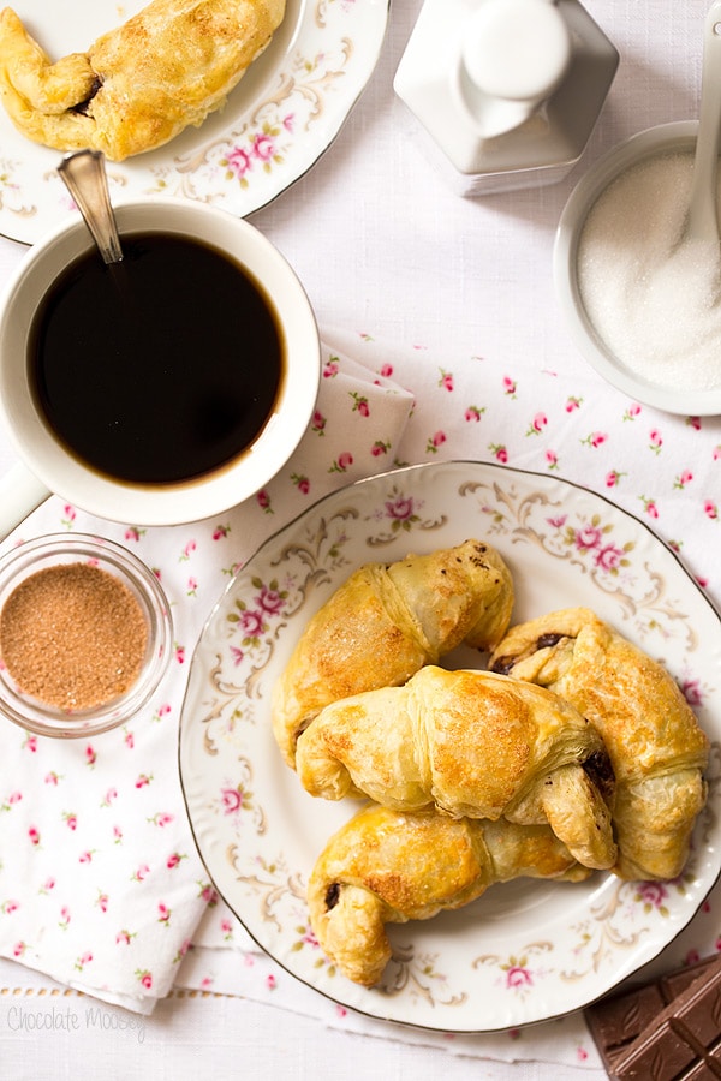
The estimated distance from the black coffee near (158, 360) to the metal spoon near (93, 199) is 2 inches.
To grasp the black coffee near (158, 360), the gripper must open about 3 inches.
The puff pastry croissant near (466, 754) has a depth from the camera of 21 inches.
